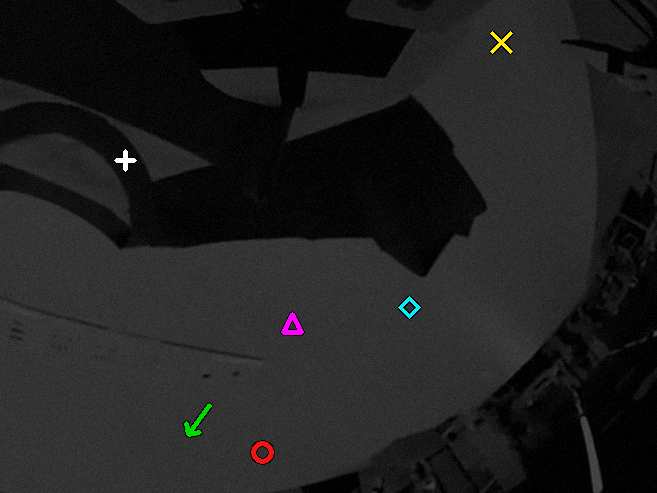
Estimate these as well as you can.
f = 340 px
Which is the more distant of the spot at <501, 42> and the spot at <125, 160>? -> the spot at <501, 42>
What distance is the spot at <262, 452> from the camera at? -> 533 millimeters
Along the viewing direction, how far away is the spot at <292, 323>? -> 336 millimeters
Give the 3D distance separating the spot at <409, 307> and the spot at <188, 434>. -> 351 millimeters
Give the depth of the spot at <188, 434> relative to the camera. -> 386 millimeters
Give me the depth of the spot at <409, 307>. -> 430 millimeters
